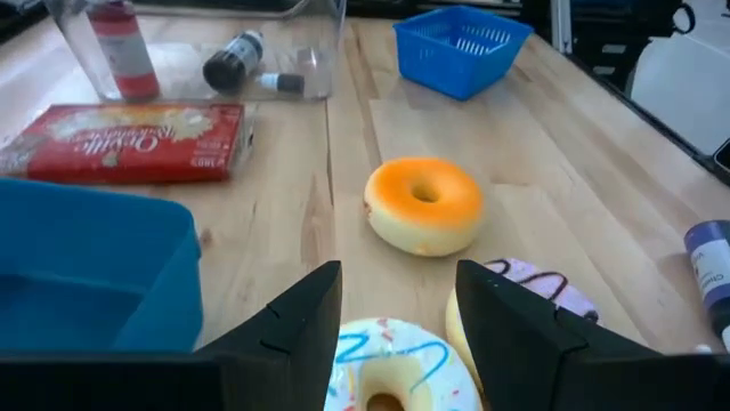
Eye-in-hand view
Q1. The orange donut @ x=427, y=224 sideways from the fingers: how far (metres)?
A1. 0.025 metres right

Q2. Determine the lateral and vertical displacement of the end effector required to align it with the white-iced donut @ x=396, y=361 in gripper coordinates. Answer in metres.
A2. 0.002 metres right; 0.064 metres down

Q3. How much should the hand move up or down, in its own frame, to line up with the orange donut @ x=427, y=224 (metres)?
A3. 0.031 metres down

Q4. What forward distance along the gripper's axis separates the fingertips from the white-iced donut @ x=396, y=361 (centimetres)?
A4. 3.4 centimetres

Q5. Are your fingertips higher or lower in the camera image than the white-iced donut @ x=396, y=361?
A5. Higher

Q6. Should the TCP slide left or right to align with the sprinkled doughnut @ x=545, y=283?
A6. Right

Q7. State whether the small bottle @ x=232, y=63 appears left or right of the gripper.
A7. Left

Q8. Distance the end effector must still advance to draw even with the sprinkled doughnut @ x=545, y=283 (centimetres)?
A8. 7.8 centimetres

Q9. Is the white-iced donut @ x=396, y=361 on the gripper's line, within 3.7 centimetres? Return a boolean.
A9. False

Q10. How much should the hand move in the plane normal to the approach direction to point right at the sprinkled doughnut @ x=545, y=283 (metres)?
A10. 0.086 metres right; 0.051 metres down

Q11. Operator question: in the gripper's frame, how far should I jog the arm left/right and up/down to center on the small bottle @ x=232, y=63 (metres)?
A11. 0.139 metres left; 0.066 metres up

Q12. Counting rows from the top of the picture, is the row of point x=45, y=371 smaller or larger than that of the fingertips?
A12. Larger

